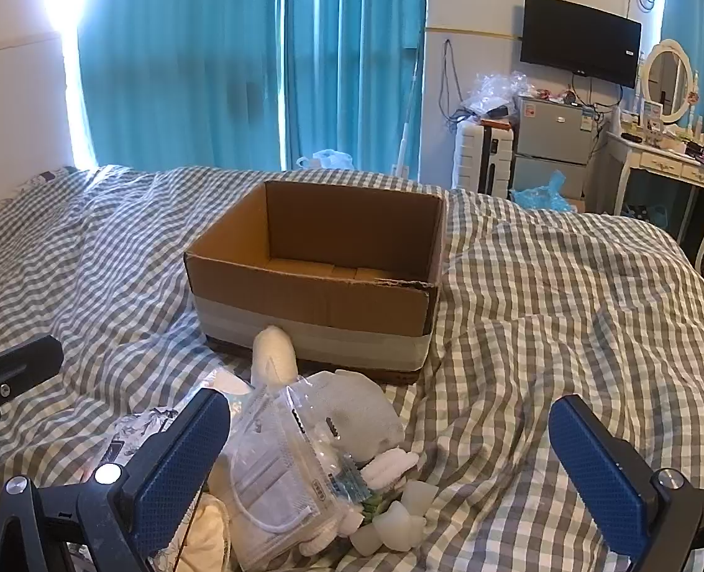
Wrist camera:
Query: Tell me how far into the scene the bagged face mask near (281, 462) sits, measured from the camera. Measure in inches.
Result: about 7.3 in
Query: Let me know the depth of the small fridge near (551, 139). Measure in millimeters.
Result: about 1600 mm
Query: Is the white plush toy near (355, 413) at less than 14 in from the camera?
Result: yes
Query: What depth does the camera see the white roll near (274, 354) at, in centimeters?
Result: about 29.2 cm
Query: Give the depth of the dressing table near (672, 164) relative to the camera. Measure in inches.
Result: about 53.5 in
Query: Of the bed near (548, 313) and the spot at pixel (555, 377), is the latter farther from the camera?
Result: no
